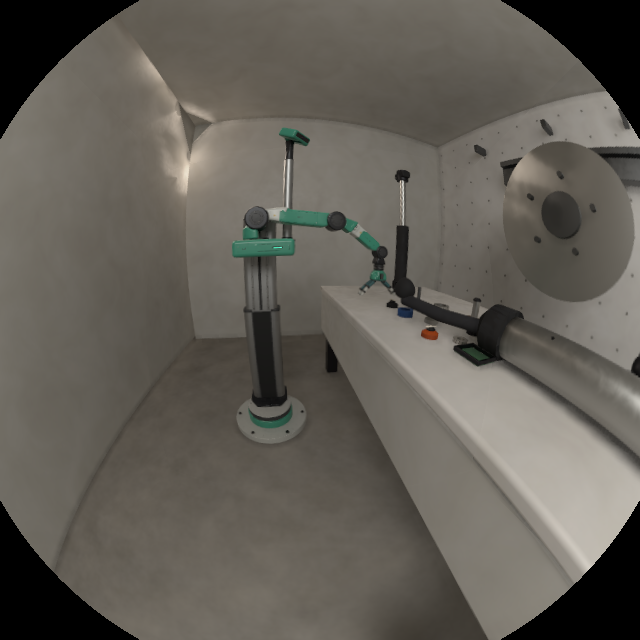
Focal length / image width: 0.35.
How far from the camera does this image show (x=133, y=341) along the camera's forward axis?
1.340 meters

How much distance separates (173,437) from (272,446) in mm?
679

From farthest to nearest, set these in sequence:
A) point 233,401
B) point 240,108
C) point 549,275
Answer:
1. point 240,108
2. point 233,401
3. point 549,275

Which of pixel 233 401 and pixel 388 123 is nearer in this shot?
pixel 233 401

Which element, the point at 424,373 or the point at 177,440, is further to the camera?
the point at 177,440

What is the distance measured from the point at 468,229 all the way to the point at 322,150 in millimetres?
2119

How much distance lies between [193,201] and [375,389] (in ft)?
9.230

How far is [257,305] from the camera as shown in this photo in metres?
1.207

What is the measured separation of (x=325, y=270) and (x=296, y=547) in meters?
2.660

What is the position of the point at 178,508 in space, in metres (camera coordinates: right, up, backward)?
(-0.688, -0.917, -0.635)

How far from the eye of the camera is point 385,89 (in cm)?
131.1

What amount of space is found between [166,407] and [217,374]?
61.7 cm

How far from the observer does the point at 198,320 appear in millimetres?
2610

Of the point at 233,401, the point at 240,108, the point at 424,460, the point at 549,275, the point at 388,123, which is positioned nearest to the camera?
the point at 424,460

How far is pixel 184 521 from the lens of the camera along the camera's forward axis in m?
0.578

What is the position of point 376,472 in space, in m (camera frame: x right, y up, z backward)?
(0.305, -0.824, -0.973)

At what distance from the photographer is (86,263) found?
2.556 feet

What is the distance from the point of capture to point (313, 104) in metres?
1.707

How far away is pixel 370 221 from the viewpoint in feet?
8.559

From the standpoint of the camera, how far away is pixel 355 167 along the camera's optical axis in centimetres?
235.2

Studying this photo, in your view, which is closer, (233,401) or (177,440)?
(177,440)

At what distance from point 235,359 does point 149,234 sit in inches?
60.90

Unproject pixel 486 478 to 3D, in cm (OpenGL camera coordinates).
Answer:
(31.3, -29.8, -25.4)
